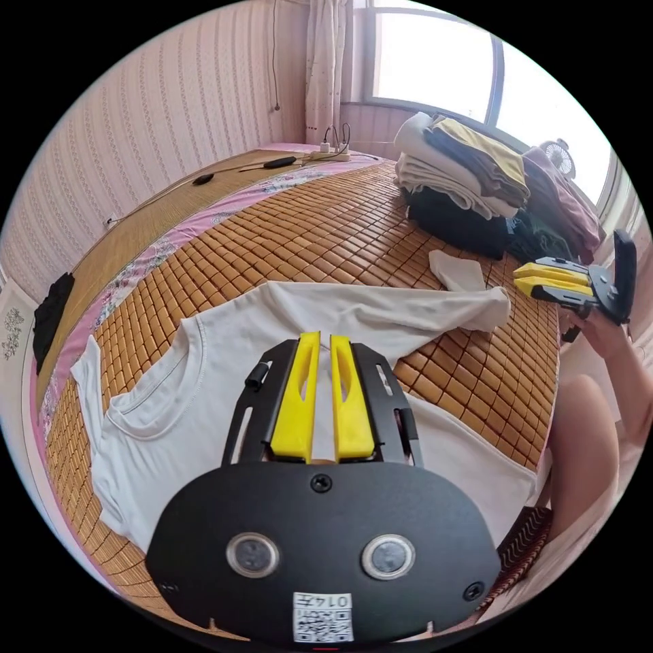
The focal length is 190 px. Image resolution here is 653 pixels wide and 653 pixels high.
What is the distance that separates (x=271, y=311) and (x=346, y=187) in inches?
21.13

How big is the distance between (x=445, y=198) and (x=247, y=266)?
45.8 centimetres

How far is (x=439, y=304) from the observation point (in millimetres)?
268

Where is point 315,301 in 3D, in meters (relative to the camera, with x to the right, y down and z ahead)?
(-0.021, -0.050, 0.292)

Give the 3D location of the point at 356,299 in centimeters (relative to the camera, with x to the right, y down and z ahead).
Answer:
(4.2, -5.3, 29.1)

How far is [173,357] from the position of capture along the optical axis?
9.33 inches

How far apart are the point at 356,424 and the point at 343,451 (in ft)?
0.040

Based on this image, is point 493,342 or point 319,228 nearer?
point 493,342

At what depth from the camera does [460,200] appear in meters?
0.301

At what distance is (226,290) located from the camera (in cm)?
31.3

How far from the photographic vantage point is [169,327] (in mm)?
276

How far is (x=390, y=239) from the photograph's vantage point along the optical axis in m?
0.389

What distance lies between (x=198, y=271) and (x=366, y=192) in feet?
1.783

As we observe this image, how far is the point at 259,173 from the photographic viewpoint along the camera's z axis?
0.649m

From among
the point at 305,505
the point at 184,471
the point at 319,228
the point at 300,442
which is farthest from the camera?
the point at 319,228

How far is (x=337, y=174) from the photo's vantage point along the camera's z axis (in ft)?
1.970

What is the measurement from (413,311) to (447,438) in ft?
0.598

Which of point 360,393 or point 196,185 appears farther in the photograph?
point 196,185

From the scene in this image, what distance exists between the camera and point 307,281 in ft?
1.060

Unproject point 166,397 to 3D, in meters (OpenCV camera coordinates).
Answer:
(-0.225, 0.088, 0.201)

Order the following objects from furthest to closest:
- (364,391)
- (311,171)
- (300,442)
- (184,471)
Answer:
1. (311,171)
2. (184,471)
3. (364,391)
4. (300,442)

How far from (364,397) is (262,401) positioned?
44 millimetres

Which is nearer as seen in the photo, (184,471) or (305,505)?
(305,505)
